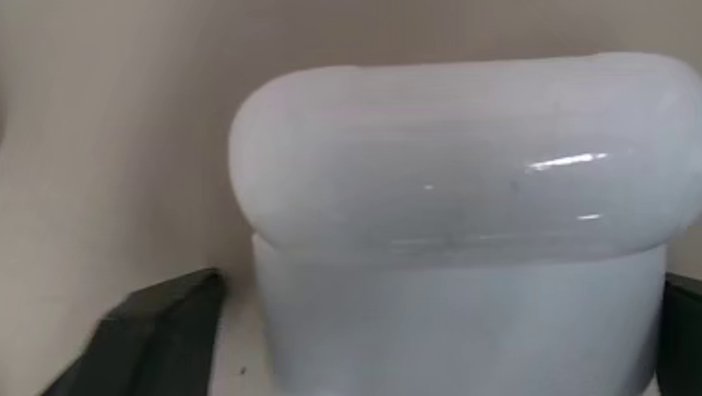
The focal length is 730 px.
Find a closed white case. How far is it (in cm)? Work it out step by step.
Location: (475, 256)
Opposite edges: (255, 266), (666, 245)
Size in pixels = sqrt((666 - 255)^2 + (266 - 245)^2) = 412 px
Actual size: about 4.6 cm
Distance = focal length * actual size / size in pixels = 730 * 4.6 / 412 = 8.2 cm
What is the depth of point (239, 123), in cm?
7.6
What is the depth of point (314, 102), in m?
0.07
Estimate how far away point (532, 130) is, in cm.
7.1
